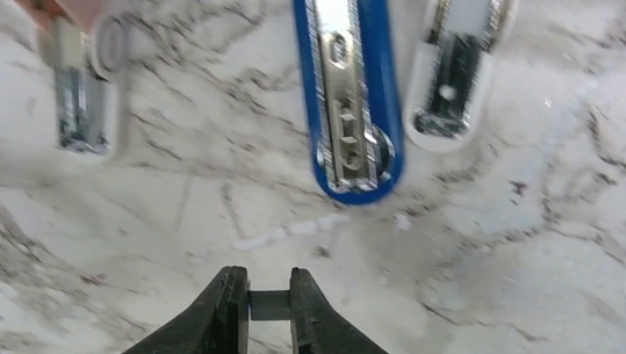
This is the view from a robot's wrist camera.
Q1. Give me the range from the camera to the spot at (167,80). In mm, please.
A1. 213 millimetres

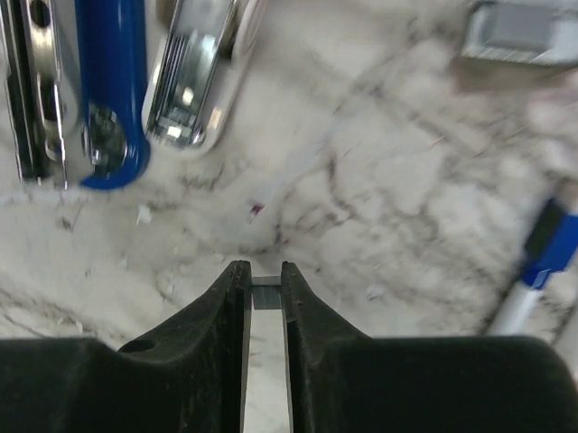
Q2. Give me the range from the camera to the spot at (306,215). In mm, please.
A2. 154 millimetres

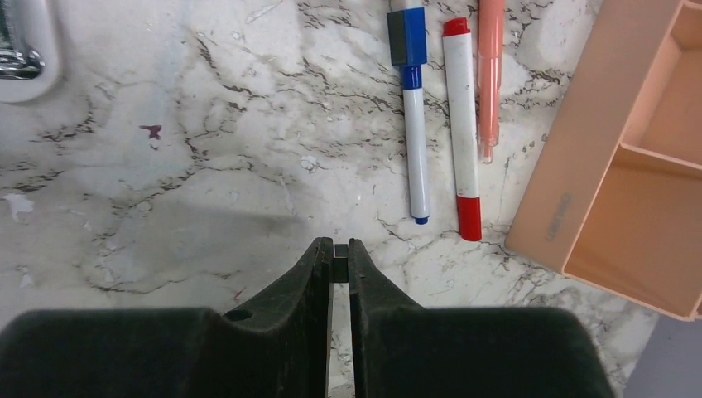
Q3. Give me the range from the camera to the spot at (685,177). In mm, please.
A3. 211 millimetres

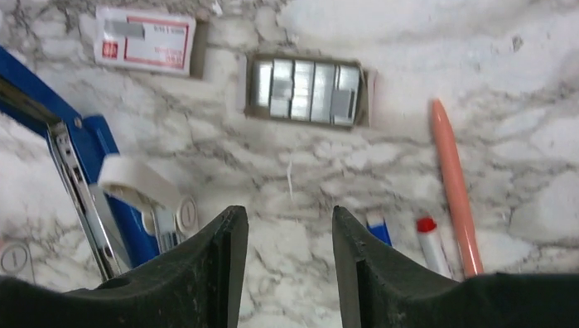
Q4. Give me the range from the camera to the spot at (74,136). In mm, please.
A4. 236 millimetres

